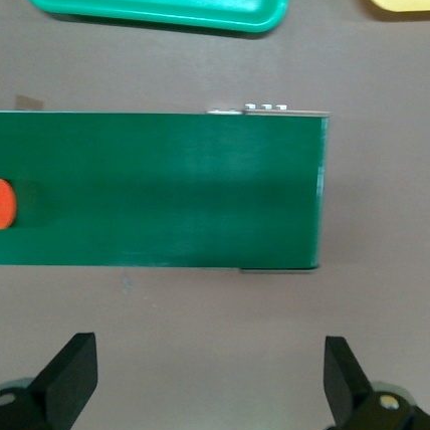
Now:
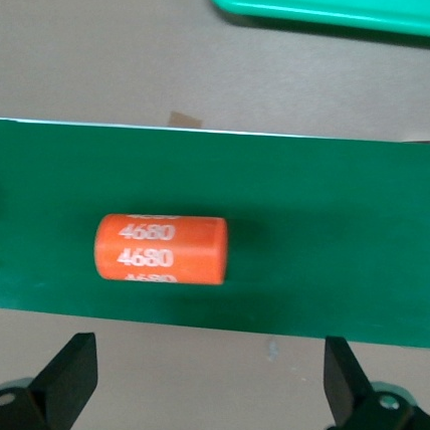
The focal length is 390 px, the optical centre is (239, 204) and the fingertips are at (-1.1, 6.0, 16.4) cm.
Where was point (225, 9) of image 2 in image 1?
[41, 8]
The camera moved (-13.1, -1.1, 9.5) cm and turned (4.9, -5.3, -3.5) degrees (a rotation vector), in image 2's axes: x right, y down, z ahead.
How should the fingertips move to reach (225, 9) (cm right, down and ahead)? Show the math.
In image 1: (41, 8)
Lens distortion: small
With the camera's turn undone = (41, 8) rotated by (-4.9, 5.3, 3.5) degrees = (101, 45)
Disparity in x = 101 − 225 = -124 px
Pixels from centre = 101 − 239 = -138 px
Depth = (focal length × move right − pixels from centre × move ahead) / disparity = (390 × (-13.1) − (-138) × 9.5) / (-124) = (-5109 − (-1311)) / (-124) = -3798 / (-124) = 30.6 cm
Right of the camera = (x − centre x) × depth / focal length = (225 − 239) × 30.6 / 390 = -1.1 cm
Down from the camera = (y − centre y) × depth / focal length = (9 − 204) × 30.6 / 390 = -15.3 cm
Offset = (right, down, depth) − fingertips = (-1.1, -15.3, 30.6) − (-1.1, 6.0, 16.4) = (0.0, -21.3, 14.2) cm
Between the fingers? no
